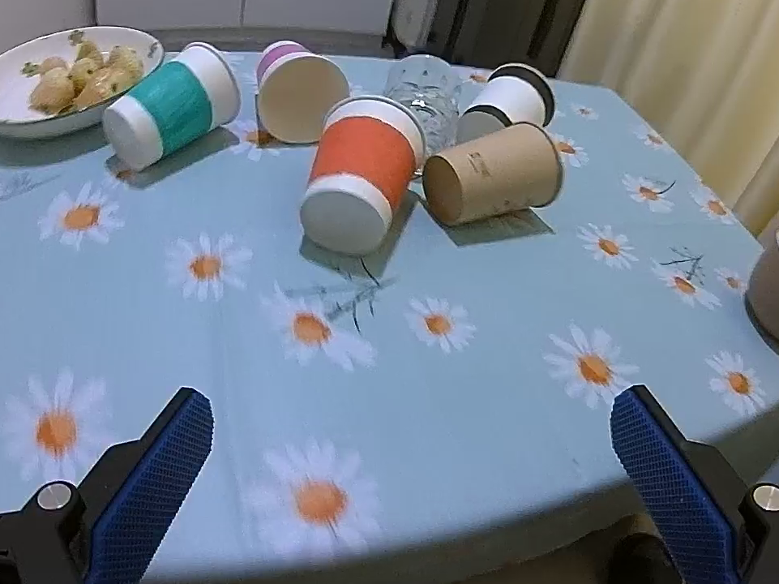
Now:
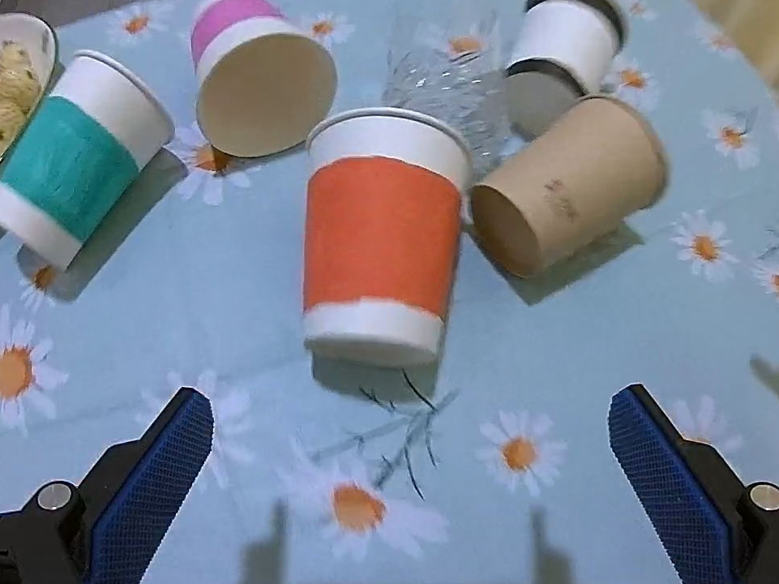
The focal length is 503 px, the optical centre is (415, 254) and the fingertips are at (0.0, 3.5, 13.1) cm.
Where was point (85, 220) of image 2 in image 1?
[172, 136]
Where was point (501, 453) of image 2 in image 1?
[424, 320]
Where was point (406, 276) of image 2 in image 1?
[374, 172]
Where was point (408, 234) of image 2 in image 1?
[379, 156]
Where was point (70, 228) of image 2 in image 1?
[162, 134]
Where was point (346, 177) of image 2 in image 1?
[347, 124]
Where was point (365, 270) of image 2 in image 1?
[349, 162]
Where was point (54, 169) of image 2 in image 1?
[166, 94]
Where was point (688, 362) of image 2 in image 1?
[586, 307]
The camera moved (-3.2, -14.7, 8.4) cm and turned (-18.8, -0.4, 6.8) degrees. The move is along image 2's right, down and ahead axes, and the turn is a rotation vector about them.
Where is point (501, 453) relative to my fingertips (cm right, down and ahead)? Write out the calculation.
In image 1: (424, 320)
Lens distortion: small
With the camera's turn undone = (424, 320) rotated by (18.8, 0.4, -6.8) degrees = (426, 152)
Disparity in y = 152 - 453 = -301 px
Pixels from centre = 152 - 254 = -102 px
Depth = (focal length × move down - pixels from centre × move ahead) / disparity = (503 × (-14.7) - (-102) × 8.4) / (-301) = (-7394.1 - (-856.8)) / (-301) = -6537.3 / (-301) = 21.7 cm
Right of the camera ≈ 4.0 cm
Down from the camera ≈ 9.2 cm
From the fingertips = (right, down, depth) - fingertips = (4.0, 9.2, 21.7) - (0.0, 3.5, 13.1) = (4.0, 5.7, 8.6) cm
Between the fingers? no
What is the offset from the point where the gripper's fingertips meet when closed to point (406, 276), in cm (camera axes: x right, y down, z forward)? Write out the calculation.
In image 1: (374, 172)
Lens distortion: small
With the camera's turn undone = (374, 172) rotated by (18.8, 0.4, -6.8) degrees = (352, -7)
Disparity in y = -7 - 276 = -283 px
Pixels from centre = -7 - 254 = -261 px
Depth = (focal length × move down - pixels from centre × move ahead) / disparity = (503 × (-14.7) - (-261) × 8.4) / (-283) = (-7394.1 - (-2192.4)) / (-283) = -5201.7 / (-283) = 18.4 cm
Right of the camera = (x - centre x) × depth / focal length = (406 - 415) × 18.4 / 503 = -0.3 cm
Down from the camera = (y - centre y) × depth / focal length = (276 - 254) × 18.4 / 503 = 0.8 cm
From the fingertips = (right, down, depth) - fingertips = (-0.3, 0.8, 18.4) - (0.0, 3.5, 13.1) = (-0.3, -2.7, 5.3) cm
Between the fingers? no
